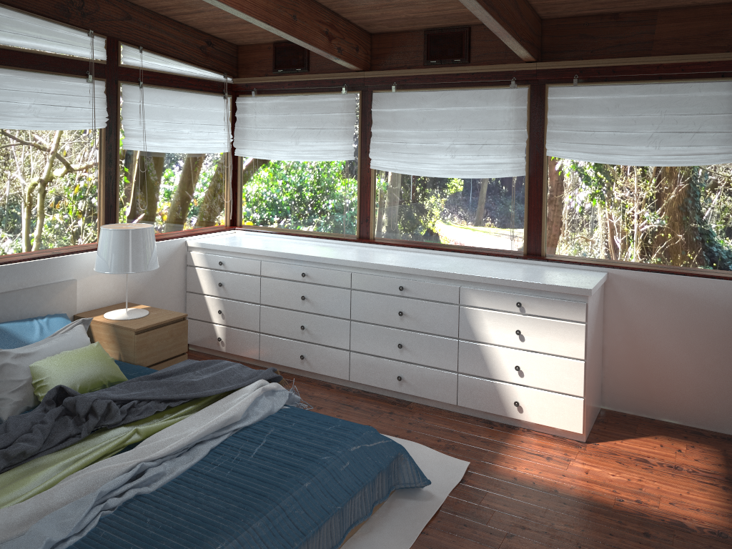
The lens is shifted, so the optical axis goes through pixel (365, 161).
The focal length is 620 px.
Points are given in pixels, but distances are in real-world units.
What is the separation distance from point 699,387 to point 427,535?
207 centimetres

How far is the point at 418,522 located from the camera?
272 centimetres

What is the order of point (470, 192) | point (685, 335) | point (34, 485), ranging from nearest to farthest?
point (34, 485) < point (685, 335) < point (470, 192)

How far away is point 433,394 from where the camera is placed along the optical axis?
3.94m

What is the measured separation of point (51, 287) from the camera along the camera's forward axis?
395cm

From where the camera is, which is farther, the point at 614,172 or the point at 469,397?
the point at 614,172

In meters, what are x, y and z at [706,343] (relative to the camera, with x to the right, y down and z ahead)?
(2.03, 1.09, 3.72)

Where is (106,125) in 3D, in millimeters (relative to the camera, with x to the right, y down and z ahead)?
(-1844, -255, 4426)

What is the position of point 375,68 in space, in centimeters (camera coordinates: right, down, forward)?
(8, -74, 502)

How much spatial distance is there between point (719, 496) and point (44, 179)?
4.22 metres

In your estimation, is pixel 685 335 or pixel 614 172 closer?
pixel 685 335

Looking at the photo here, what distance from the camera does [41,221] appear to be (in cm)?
407

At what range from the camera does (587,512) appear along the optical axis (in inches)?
112

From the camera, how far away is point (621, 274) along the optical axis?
3950 mm

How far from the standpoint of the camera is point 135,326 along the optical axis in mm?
3858

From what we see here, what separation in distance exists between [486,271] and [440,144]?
1079mm

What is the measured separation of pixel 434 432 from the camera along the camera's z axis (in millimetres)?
3626

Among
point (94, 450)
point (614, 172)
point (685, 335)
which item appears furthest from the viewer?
point (614, 172)

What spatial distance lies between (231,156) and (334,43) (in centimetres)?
167

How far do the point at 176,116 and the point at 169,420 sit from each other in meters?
2.73

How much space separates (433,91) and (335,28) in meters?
0.86

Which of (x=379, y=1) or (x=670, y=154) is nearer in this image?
(x=670, y=154)

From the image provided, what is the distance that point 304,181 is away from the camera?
5.30m
